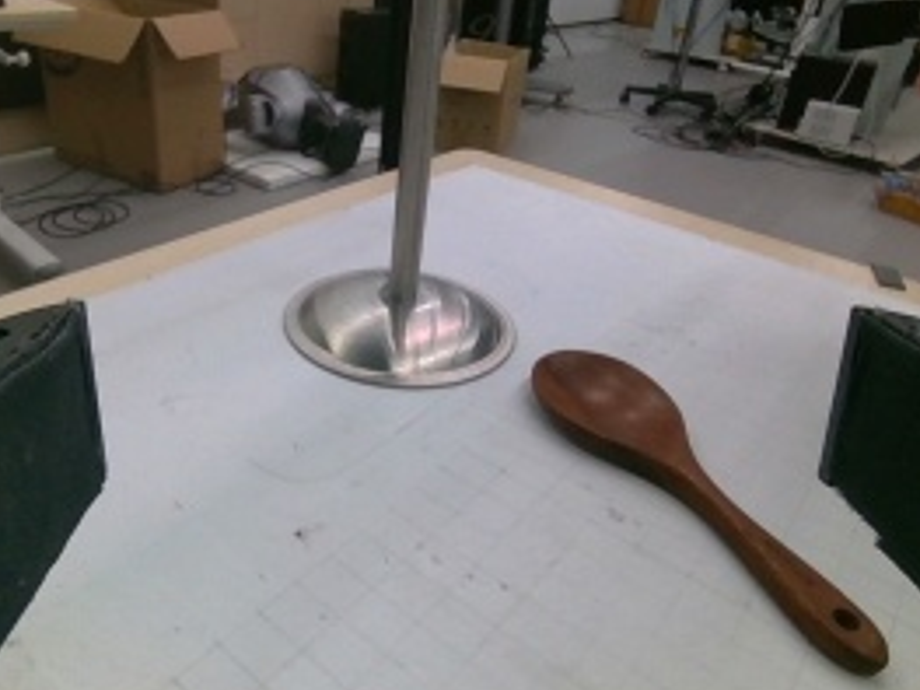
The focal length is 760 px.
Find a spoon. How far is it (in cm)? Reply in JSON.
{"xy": [603, 397], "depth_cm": 40.7}
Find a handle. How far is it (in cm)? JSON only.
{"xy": [830, 618], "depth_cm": 29.5}
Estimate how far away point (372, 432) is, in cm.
39.7
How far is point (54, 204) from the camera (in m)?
2.184
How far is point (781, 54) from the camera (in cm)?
391.5
